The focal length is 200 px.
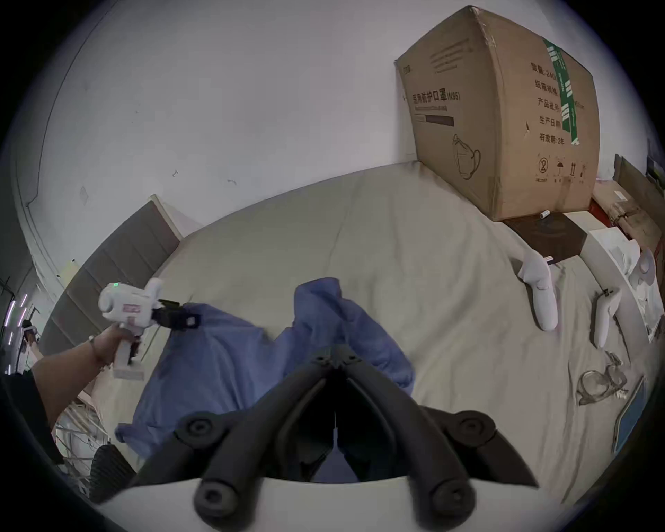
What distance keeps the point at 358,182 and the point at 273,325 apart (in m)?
0.622

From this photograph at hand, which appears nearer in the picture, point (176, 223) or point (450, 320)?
point (450, 320)

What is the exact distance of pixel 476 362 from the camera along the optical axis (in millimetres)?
178

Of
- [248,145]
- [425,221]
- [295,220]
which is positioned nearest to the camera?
[425,221]

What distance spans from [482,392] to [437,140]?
0.699m

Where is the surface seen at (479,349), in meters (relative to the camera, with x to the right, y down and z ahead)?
(0.185, 0.104, 0.188)

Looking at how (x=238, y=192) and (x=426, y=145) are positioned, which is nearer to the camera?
(x=426, y=145)

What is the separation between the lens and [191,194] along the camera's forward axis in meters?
0.907

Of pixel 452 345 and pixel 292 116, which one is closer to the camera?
pixel 452 345

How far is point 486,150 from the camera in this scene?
0.295 metres

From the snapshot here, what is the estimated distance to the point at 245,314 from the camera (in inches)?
14.08

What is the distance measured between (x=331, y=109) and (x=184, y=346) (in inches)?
37.90

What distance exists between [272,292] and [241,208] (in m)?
0.805

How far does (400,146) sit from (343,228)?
60.5 centimetres

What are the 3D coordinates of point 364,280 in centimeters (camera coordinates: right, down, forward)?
(5.5, 2.4, 33.5)

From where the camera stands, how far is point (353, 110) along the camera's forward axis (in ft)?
2.192

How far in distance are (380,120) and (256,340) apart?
3.014 ft

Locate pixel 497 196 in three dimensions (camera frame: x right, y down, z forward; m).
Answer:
(0.364, -0.155, 0.316)

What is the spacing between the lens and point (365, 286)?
1.067 feet

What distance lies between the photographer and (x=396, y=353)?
0.700 feet

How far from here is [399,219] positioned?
442mm

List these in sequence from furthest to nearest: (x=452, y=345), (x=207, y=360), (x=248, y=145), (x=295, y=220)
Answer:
(x=248, y=145), (x=295, y=220), (x=207, y=360), (x=452, y=345)

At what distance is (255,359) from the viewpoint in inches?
10.31
